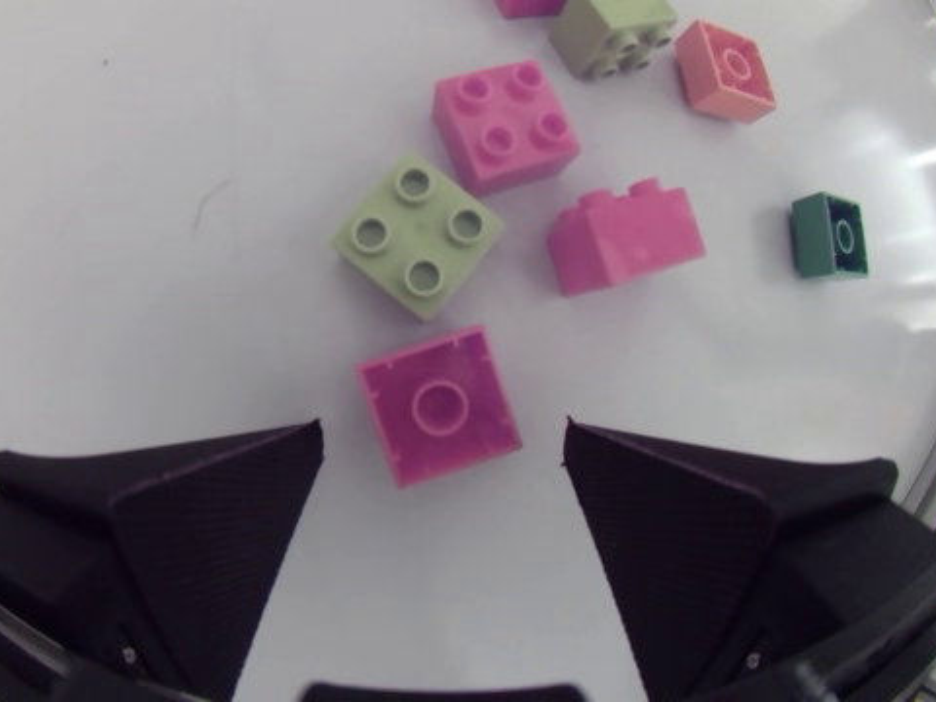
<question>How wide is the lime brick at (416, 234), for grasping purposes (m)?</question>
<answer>0.031</answer>
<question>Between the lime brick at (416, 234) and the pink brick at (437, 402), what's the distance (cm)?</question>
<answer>4.0</answer>
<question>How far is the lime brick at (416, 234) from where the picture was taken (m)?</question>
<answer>0.104</answer>
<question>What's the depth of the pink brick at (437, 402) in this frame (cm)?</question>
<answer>10.4</answer>
